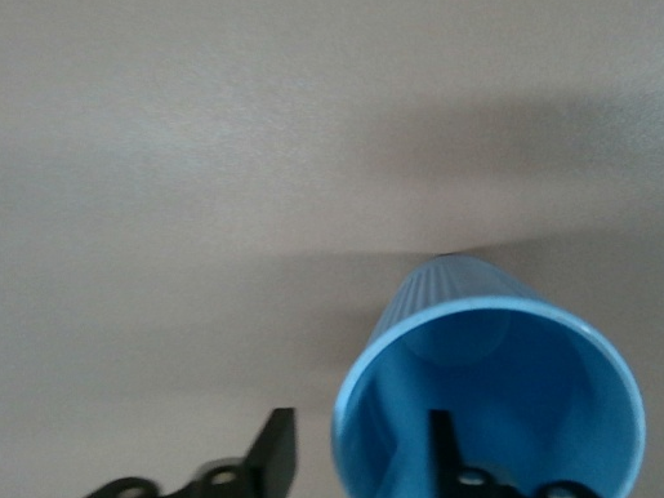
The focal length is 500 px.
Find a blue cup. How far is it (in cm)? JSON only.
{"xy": [539, 394], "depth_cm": 18.6}
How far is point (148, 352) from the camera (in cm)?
23.4
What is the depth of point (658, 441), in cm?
23.8
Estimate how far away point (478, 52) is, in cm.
19.8
